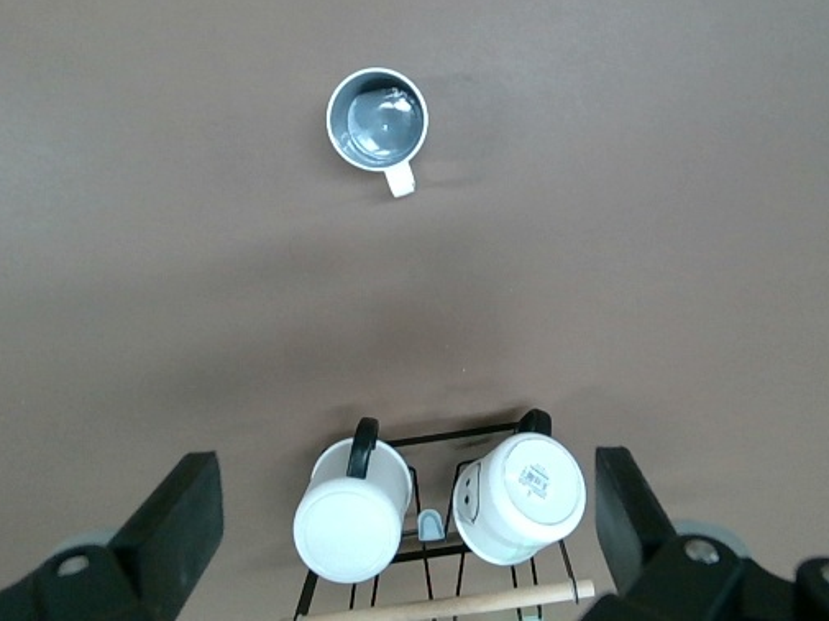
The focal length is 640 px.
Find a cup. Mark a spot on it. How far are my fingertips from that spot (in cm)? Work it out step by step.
Where the fingertips would meet: pixel (408, 460), depth ≈ 16.4 cm
Cup: pixel (375, 112), depth ≈ 57.9 cm
Ahead = object depth − fingertip depth = 57.9 − 16.4 = 41.5 cm
Right of the fingertips ≈ -5.8 cm
Down from the fingertips ≈ -16.6 cm
Total distance = √(ahead² + right² + down²) = √(41.5² + (-5.8)² + (-16.6)²) = 45.1 cm
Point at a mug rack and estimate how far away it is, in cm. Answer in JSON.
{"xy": [521, 597], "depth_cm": 49.9}
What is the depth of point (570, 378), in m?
0.651
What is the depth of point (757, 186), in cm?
62.3
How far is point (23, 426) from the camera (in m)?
0.650
